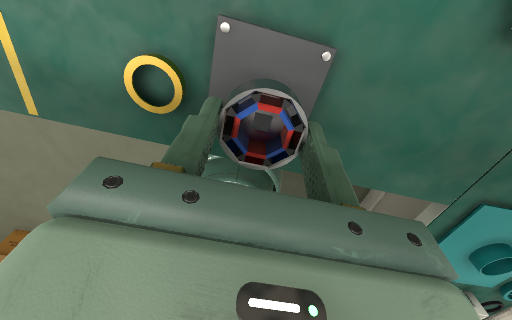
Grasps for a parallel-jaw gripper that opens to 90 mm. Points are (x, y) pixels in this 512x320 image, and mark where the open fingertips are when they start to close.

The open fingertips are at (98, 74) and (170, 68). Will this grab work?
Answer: No

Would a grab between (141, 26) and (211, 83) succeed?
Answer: No

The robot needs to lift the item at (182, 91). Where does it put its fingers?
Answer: [[128, 47], [182, 115]]

